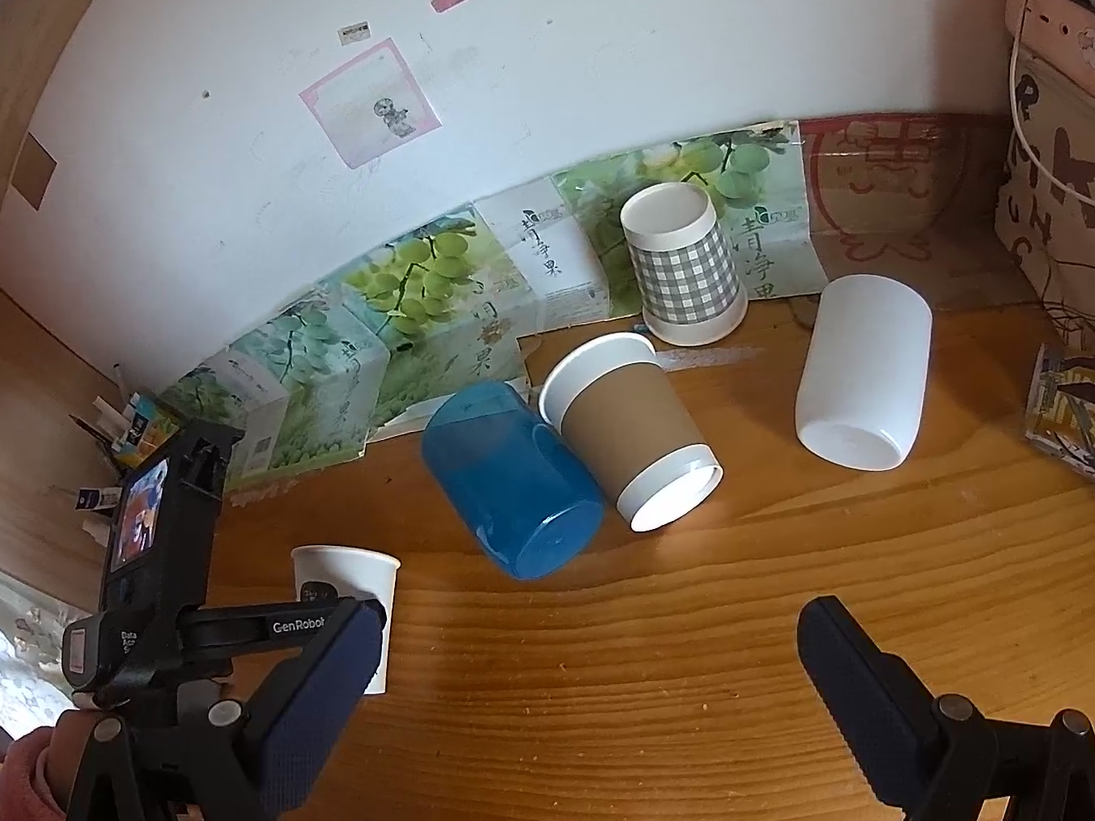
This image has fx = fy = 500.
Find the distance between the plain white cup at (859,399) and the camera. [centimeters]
20.0 centimeters
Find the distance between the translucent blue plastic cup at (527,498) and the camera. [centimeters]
23.8 centimeters
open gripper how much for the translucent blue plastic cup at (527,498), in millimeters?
68 millimeters
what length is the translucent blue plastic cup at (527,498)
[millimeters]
111 millimeters
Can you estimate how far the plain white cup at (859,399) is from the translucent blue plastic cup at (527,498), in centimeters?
16.2 centimeters
